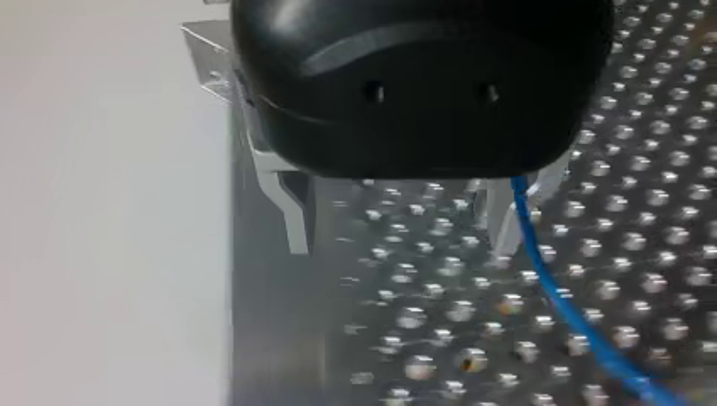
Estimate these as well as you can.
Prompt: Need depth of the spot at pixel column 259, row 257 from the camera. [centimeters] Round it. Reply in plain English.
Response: Its depth is about 22 cm.

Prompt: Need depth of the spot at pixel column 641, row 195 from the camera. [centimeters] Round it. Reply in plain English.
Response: Its depth is about 24 cm.

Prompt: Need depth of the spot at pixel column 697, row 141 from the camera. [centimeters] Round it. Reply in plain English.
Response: Its depth is about 25 cm.

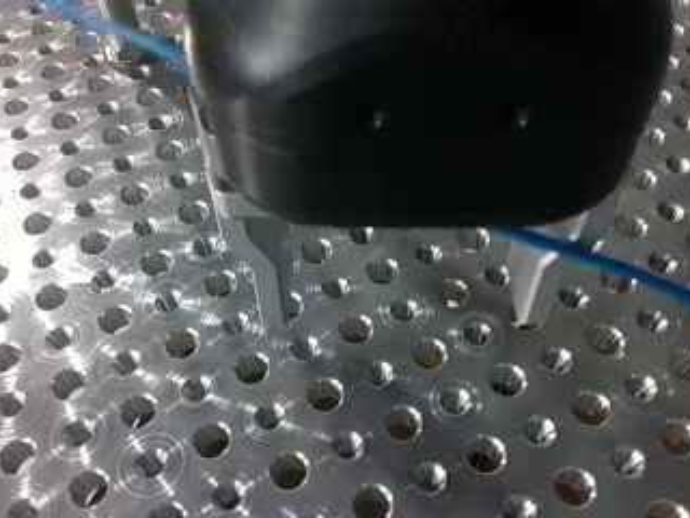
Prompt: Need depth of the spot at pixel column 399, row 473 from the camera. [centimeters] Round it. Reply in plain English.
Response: Its depth is about 15 cm.

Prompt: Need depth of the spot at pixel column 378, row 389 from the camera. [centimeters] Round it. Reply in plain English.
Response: Its depth is about 16 cm.

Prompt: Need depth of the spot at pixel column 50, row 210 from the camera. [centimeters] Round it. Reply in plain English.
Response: Its depth is about 20 cm.

